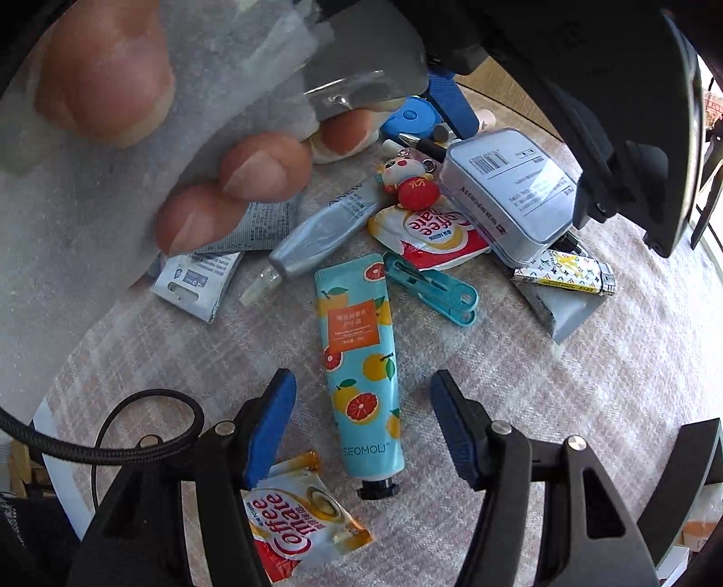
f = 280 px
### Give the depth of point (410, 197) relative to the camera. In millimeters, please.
136 mm

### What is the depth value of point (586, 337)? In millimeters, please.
123 mm

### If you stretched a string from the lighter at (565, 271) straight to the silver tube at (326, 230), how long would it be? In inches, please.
5.3 in

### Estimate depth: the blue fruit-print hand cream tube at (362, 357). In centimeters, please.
11.4 cm

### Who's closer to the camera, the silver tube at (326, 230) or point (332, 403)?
point (332, 403)

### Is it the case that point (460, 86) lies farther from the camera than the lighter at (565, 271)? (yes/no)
yes

